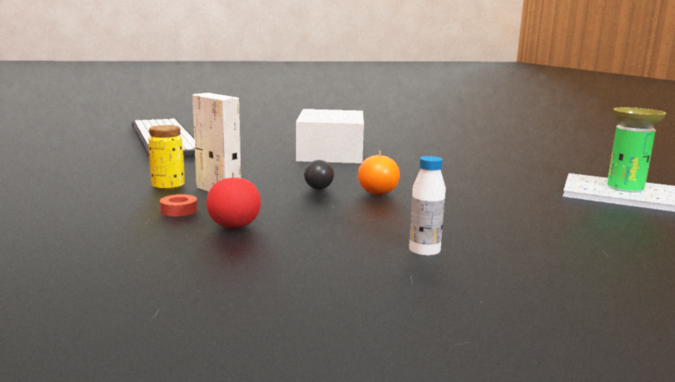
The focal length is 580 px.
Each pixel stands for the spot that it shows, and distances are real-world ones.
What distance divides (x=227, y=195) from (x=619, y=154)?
0.735m

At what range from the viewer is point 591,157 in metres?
1.424

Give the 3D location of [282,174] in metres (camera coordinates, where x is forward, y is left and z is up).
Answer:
(1.198, 0.113, 0.034)

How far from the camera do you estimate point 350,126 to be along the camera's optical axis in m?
1.286

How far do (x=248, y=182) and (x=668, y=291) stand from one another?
58.4 cm

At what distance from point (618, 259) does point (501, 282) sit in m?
0.208

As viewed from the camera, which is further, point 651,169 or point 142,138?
point 142,138

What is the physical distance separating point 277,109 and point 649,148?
4.222ft

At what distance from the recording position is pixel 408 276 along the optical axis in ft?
2.407

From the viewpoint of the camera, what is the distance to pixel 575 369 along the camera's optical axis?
54.4 centimetres

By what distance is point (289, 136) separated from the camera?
158.9 cm

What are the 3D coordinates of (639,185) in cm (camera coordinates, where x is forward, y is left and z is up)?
(108.2, -56.7, 1.0)

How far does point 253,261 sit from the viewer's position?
76.7 centimetres

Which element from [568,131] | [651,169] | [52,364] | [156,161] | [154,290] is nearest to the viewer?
[52,364]

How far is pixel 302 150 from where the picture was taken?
130.4 cm

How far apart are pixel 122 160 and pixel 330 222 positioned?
0.601 meters

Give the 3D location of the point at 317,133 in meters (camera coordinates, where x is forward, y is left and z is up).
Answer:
(1.292, 0.046, 0.129)

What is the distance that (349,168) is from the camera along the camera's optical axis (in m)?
1.263

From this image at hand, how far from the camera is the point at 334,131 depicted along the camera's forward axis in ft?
4.232

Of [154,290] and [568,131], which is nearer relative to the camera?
[154,290]

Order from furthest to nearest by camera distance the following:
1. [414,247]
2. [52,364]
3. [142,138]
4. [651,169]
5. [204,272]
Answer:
[142,138], [651,169], [414,247], [204,272], [52,364]

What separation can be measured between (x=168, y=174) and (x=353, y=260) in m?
0.451

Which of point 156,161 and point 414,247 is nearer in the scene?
point 414,247
